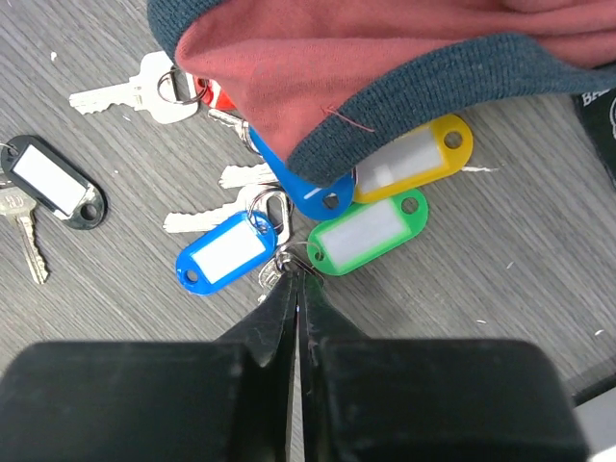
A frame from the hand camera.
Input: Which one, the green tag at pixel (369, 230) or the blue tag at pixel (241, 244), is not the rightmost of the two?
1. the green tag
2. the blue tag
Output: 2
Input: When the blue tag at pixel (241, 244) is spotted after the yellow tag at pixel (435, 149) during a straight side-to-side glance across the photo, toward which side, right or left, is the glance moving?
1. right
2. left
Output: 2
Input: Which sits closer to the frame's left border: the green tag at pixel (369, 230) or the bare silver key at pixel (138, 93)?
1. the green tag
2. the bare silver key
Output: 2
Input: If the image were displayed upside down on a monitor, which of the bare silver key at pixel (138, 93) or the blue tag at pixel (241, 244) would a viewer see further up the screen?
1. the blue tag
2. the bare silver key
Output: 1
Input: Does dragging the bare silver key at pixel (138, 93) rightward take it away from the middle of the image?
1. yes
2. no
Output: 2
